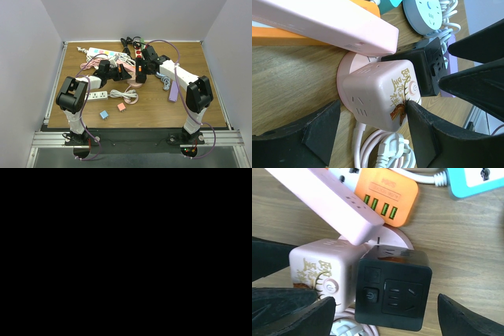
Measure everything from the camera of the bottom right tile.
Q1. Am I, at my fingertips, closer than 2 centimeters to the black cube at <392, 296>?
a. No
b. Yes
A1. b

